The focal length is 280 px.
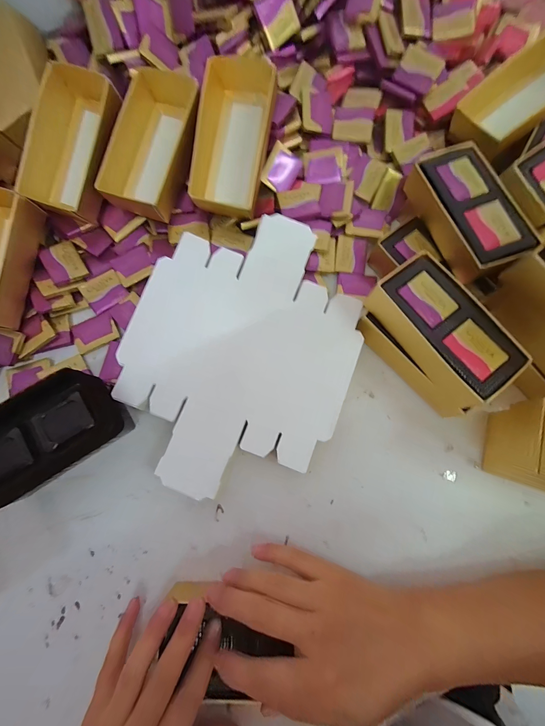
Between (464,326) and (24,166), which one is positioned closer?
(464,326)

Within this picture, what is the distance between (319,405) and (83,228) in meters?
0.280

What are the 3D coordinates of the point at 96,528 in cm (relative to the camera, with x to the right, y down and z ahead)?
(-15.0, 14.1, 23.7)

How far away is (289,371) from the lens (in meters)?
0.246

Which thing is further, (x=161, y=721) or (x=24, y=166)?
(x=24, y=166)

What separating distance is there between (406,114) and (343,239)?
0.143m

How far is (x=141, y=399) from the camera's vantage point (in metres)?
0.237

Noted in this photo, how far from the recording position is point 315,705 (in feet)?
0.514

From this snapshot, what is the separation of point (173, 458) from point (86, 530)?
0.102 m

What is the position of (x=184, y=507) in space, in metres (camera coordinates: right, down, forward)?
(-0.074, 0.122, 0.236)

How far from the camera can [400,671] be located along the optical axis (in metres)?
0.170

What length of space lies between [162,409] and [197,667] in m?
0.174

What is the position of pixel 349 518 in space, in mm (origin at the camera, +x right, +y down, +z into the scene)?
(65, 131, 236)

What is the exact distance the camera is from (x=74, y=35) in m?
0.292

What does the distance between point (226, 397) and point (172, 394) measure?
45 millimetres

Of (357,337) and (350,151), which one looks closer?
(357,337)

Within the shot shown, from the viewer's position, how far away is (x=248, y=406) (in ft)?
0.783

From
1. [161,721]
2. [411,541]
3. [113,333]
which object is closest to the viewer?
[161,721]

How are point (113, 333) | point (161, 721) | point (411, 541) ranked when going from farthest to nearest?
1. point (113, 333)
2. point (411, 541)
3. point (161, 721)

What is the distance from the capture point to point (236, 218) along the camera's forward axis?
28.4 centimetres

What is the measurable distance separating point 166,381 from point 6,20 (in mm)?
379

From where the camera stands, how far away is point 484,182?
24.5 cm

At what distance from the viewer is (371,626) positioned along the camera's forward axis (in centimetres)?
18.1
